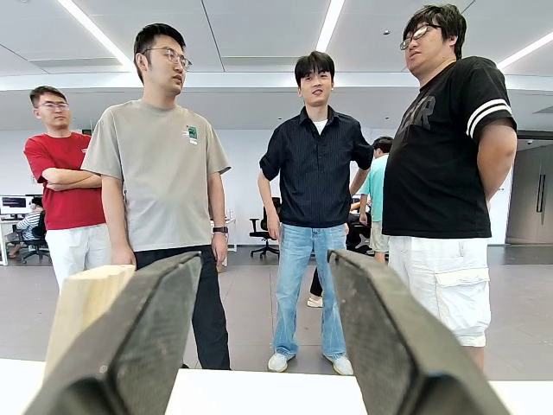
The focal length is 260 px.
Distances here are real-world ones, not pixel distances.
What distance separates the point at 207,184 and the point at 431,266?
0.896 meters

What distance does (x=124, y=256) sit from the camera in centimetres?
96.7

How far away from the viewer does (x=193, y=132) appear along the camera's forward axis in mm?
1041

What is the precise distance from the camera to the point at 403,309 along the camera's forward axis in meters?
0.062

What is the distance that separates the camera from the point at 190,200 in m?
1.023

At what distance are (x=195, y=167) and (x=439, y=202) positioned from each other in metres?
0.880

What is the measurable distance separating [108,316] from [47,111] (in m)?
1.878

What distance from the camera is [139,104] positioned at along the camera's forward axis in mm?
972

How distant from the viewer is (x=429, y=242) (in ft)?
2.819

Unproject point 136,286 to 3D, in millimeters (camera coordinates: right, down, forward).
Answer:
(-36, 15, 69)

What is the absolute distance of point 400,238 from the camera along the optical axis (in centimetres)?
95.4

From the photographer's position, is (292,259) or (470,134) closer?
(470,134)

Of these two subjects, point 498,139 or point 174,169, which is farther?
point 174,169

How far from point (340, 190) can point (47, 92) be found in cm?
163.8

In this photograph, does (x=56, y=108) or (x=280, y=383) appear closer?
(x=280, y=383)

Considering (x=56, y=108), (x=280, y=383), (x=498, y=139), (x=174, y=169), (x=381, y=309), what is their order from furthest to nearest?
(x=56, y=108)
(x=174, y=169)
(x=498, y=139)
(x=280, y=383)
(x=381, y=309)

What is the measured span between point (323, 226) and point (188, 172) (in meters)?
0.720

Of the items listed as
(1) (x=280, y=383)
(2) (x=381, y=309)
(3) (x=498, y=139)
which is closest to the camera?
(2) (x=381, y=309)

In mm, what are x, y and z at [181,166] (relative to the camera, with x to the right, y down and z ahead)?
(-347, -239, 1001)

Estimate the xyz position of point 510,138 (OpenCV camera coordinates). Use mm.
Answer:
(623, -237, 684)

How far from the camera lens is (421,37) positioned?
0.888 metres

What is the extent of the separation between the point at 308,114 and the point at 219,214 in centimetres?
67.1

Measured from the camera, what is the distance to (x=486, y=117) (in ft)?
2.285
